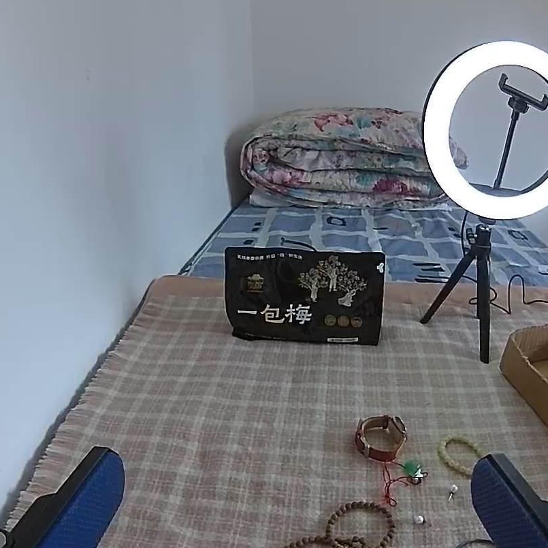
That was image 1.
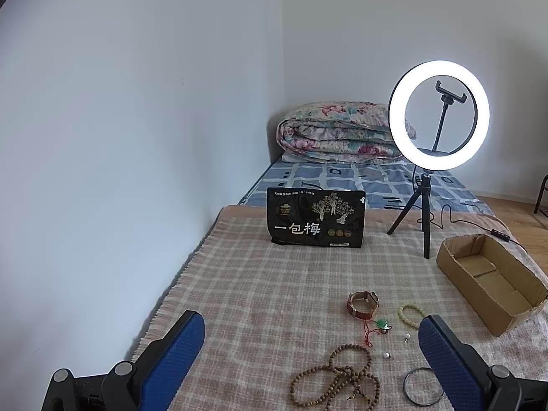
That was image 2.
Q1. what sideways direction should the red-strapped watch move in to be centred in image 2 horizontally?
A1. left

